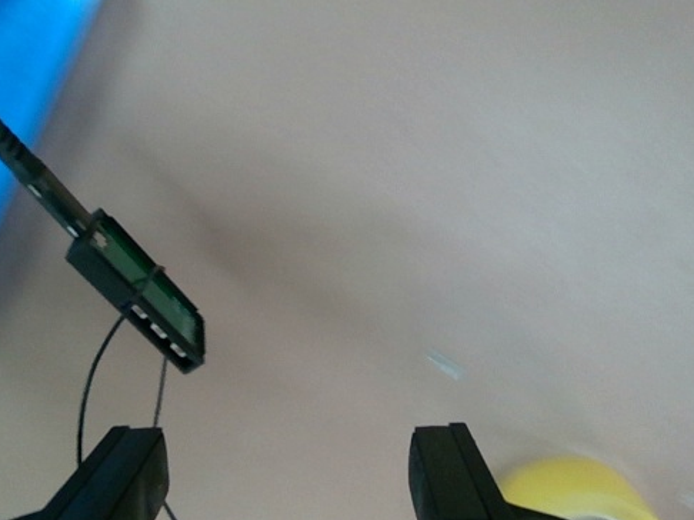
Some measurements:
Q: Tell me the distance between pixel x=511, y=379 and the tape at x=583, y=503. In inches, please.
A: 3.6 inches
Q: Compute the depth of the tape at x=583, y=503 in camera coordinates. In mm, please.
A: 379 millimeters
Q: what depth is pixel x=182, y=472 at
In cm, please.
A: 43.3 centimeters
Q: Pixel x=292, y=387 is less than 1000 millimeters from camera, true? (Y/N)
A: Y
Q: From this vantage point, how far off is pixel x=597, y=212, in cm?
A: 38.1 centimeters
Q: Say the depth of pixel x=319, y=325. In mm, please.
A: 407 millimeters
